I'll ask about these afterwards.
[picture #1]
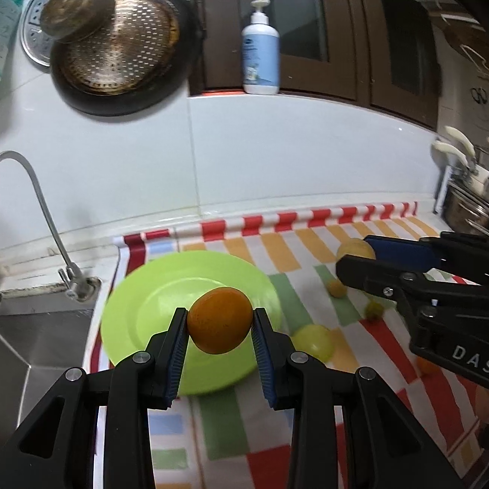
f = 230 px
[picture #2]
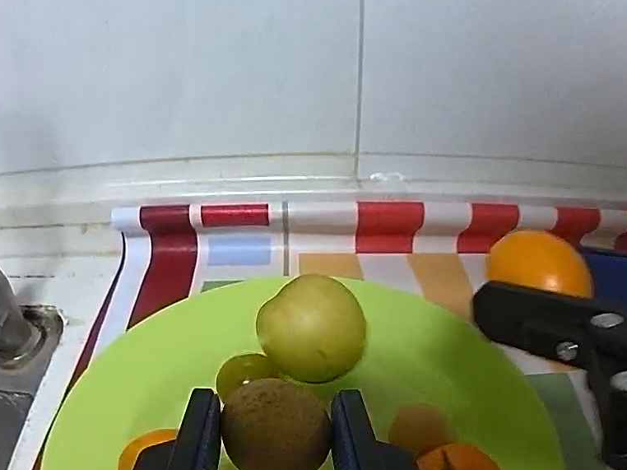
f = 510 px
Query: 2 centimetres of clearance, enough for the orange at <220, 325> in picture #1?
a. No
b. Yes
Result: a.
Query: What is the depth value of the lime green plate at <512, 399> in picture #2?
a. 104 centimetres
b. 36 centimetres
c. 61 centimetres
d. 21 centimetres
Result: d.
